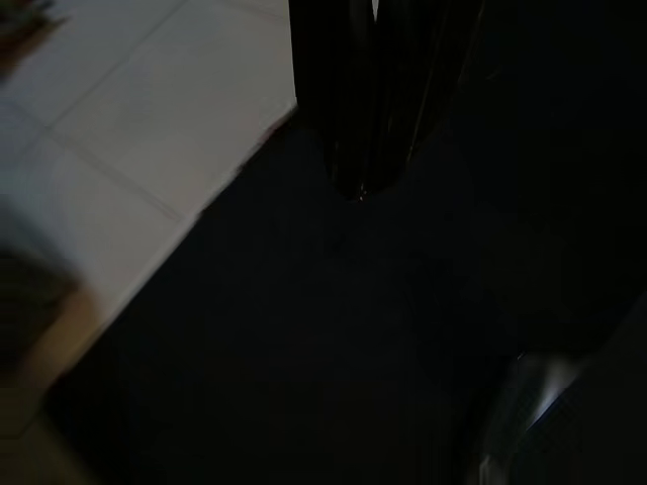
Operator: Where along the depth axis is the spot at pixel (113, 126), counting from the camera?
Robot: 87.9 cm
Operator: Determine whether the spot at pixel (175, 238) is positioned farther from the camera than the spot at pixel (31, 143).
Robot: Nope
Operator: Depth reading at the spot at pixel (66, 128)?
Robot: 91.5 cm
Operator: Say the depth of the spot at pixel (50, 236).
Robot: 79.9 cm
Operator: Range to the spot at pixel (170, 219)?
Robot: 72.7 cm
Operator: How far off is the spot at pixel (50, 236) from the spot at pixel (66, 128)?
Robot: 28.2 cm
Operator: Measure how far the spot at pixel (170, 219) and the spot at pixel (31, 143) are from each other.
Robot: 48.4 cm
